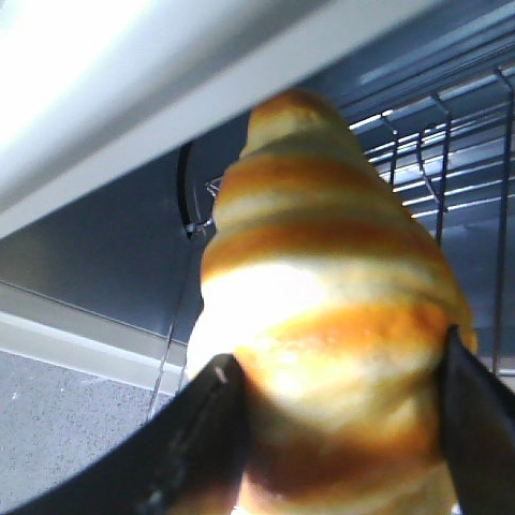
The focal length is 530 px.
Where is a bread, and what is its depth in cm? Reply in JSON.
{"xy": [334, 299], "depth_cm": 9.9}
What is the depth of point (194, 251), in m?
0.287
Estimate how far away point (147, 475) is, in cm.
7.0
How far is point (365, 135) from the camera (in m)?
0.296
